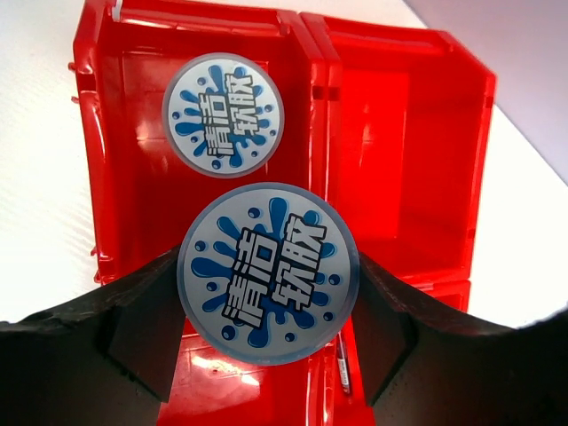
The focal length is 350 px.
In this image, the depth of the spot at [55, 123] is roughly twenty-two centimetres.
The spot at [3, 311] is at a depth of twenty-three centimetres.
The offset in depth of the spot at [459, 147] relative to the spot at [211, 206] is thirteen centimetres.
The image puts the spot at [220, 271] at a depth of eleven centimetres.
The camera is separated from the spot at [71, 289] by twenty-four centimetres.
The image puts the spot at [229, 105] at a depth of eighteen centimetres.
